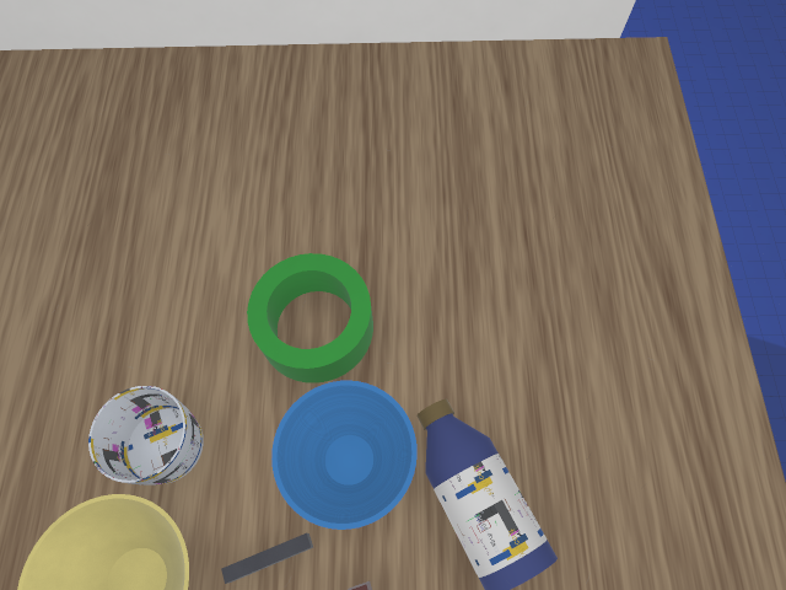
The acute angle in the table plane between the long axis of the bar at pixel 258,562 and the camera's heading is 70°.
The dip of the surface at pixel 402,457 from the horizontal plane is 58°.
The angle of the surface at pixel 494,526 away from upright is 80°.
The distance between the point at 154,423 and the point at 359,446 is 187 mm.
